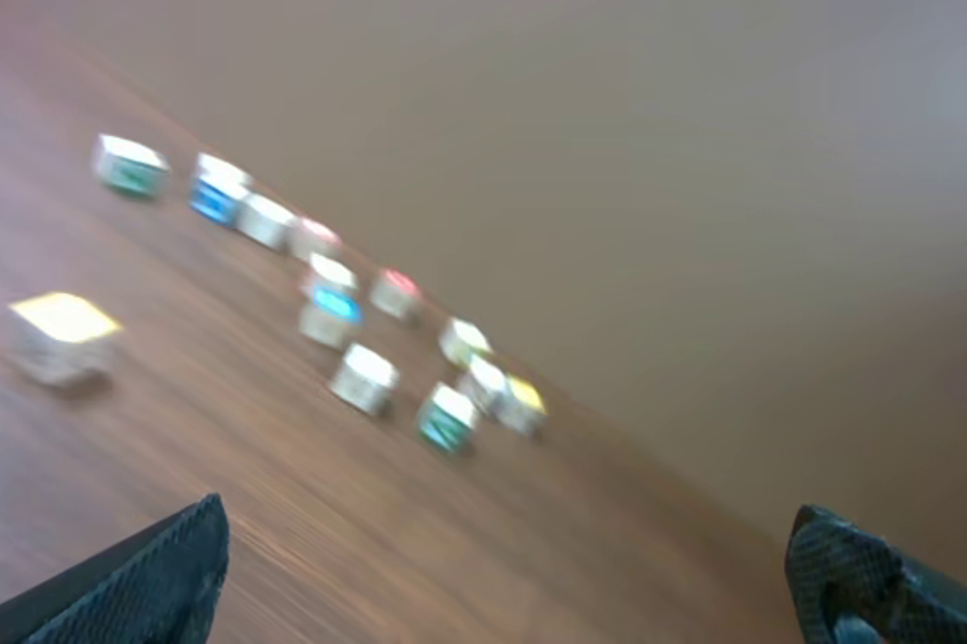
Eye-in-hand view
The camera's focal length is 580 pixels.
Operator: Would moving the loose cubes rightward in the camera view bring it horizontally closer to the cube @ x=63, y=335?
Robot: no
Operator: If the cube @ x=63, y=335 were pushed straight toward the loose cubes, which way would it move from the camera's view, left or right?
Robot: right
